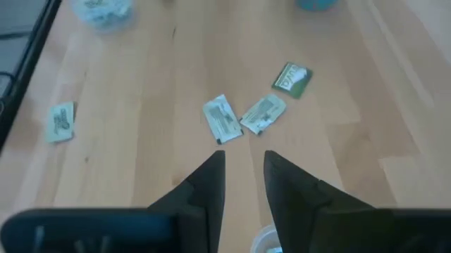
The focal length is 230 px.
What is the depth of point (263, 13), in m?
0.38
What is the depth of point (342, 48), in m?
0.33
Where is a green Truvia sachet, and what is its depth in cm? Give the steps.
Location: (294, 76)
Edges: (280, 72), (305, 86)
Size in the image = √((305 - 280)² + (86 - 72)²) = 29 px
Real size ≈ 3.9 cm
Distance from the camera = focal length · real size / size in the image = 230 · 3.9 / 29 = 30.9 cm
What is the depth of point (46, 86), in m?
0.35
